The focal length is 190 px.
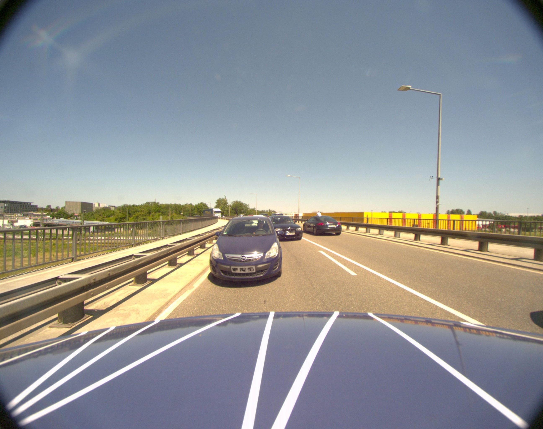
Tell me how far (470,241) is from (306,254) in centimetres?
562

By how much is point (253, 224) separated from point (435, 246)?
8378mm

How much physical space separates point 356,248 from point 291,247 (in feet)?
9.81

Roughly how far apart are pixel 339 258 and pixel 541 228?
7437 millimetres

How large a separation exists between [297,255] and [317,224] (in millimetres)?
5507

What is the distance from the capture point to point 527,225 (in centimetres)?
727

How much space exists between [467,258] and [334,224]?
620 centimetres

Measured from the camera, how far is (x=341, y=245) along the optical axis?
373 inches

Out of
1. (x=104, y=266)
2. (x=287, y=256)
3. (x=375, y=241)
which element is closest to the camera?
(x=104, y=266)

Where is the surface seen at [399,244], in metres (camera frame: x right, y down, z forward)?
(6.15, 1.33, 9.26)

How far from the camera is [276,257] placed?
4.28 meters

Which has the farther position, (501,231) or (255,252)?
(501,231)

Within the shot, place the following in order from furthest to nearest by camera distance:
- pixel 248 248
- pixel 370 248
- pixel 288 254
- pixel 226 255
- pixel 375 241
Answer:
1. pixel 375 241
2. pixel 370 248
3. pixel 288 254
4. pixel 248 248
5. pixel 226 255

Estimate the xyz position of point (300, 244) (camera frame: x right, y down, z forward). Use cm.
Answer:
(149, 149, 1005)

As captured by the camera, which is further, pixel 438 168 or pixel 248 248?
pixel 438 168

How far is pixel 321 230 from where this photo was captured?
38.8 ft

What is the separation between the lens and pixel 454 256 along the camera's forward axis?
662 centimetres

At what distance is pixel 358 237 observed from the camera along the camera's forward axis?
12.5 meters

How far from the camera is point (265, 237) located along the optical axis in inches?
228

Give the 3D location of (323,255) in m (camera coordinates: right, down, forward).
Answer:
(1.99, 1.50, 7.41)

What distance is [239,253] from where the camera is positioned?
412cm

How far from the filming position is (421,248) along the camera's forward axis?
8.10 m

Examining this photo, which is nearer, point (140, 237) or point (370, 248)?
point (140, 237)
